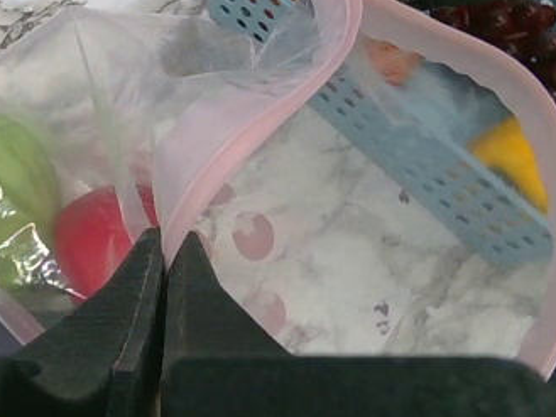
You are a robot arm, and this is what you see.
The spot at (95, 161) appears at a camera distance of 15.7 inches.
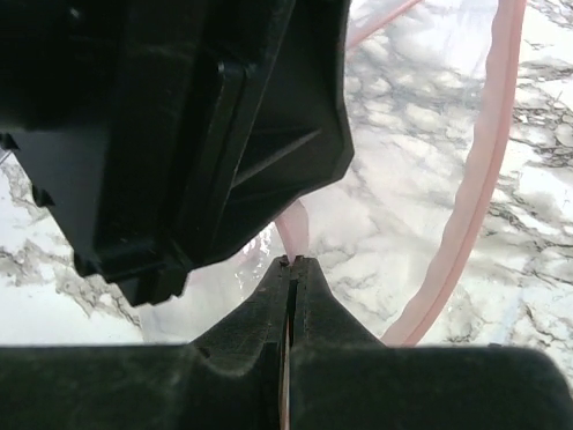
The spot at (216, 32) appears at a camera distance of 2.9 inches.
